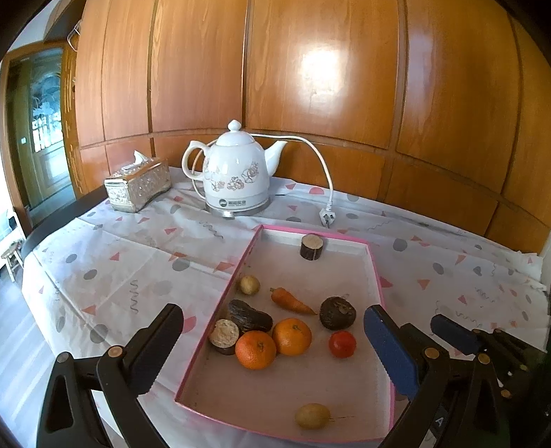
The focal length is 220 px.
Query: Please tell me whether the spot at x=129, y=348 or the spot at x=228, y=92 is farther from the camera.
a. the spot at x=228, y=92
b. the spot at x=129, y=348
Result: a.
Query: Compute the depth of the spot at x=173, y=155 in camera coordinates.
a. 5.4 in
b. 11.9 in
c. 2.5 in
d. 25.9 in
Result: d.
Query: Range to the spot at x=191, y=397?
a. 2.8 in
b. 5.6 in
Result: b.
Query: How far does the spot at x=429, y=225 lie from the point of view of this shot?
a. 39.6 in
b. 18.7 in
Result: b.
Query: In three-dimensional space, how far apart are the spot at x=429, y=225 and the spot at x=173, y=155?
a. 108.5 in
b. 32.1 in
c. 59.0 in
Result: b.
